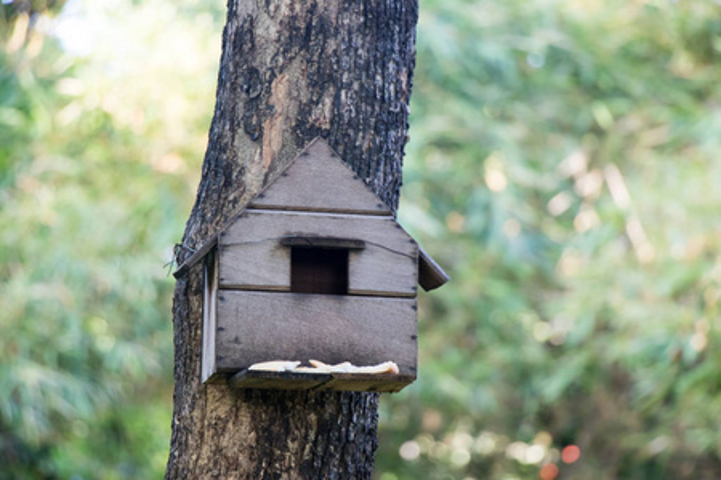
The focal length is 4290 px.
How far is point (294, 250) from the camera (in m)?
4.76
